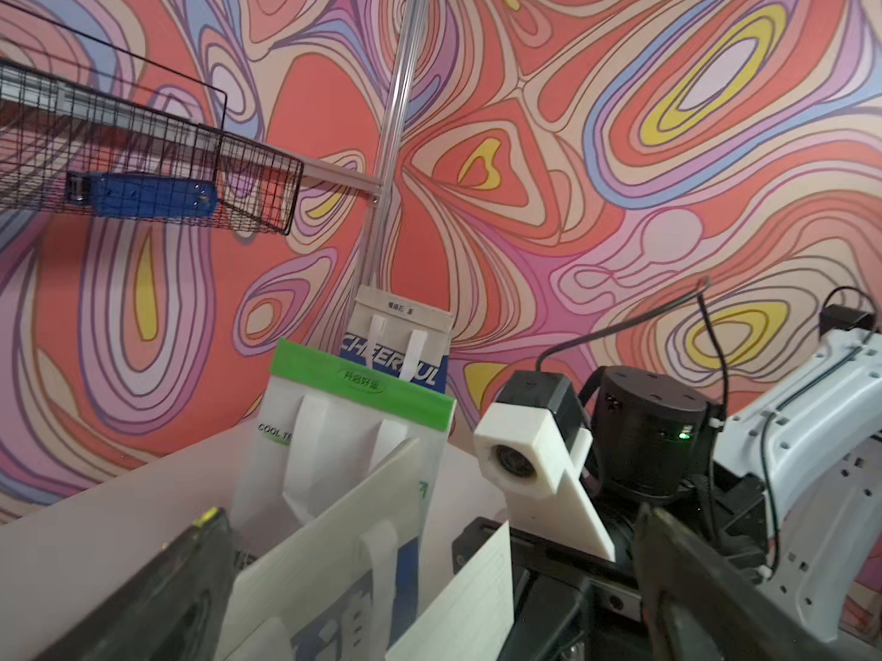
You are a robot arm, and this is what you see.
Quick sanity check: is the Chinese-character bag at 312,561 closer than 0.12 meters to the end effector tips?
no
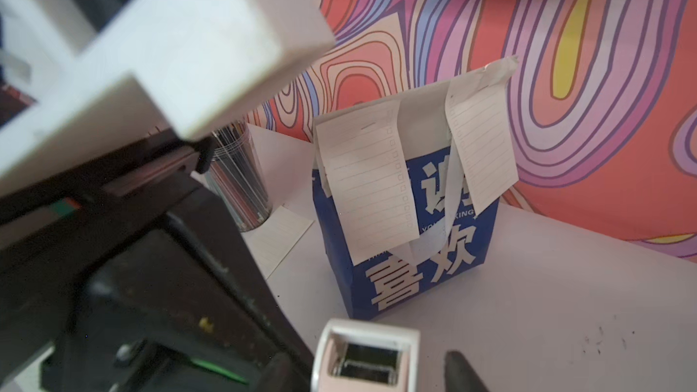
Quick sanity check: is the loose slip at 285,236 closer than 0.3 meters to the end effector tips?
no
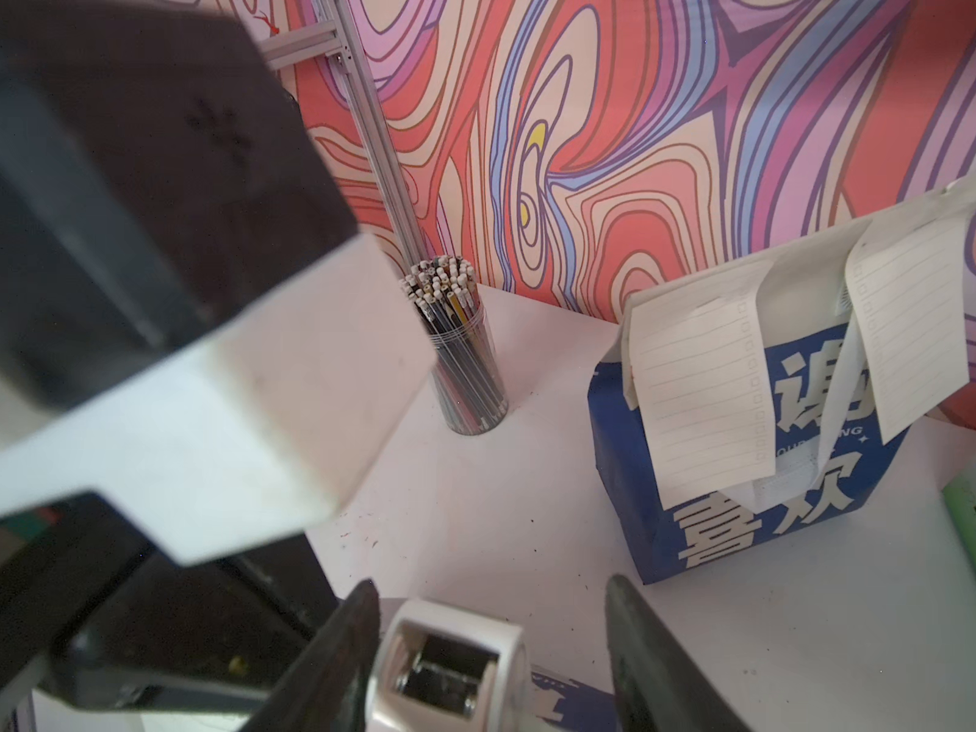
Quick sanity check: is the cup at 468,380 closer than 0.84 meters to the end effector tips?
yes
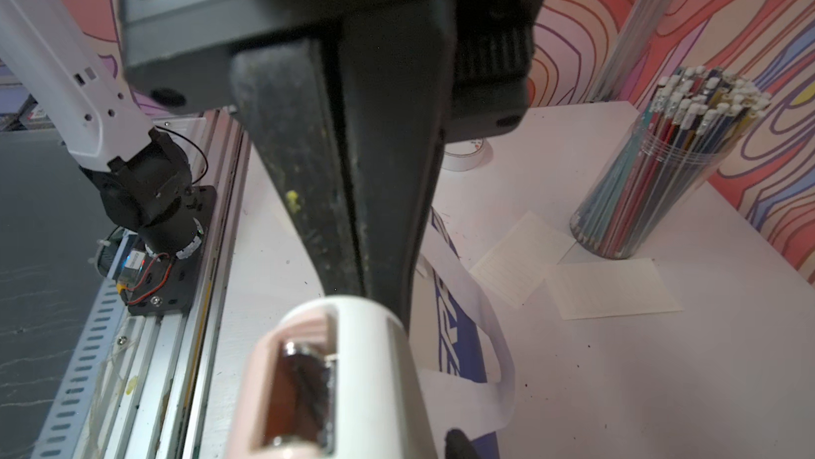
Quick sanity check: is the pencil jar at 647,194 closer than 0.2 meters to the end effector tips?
no
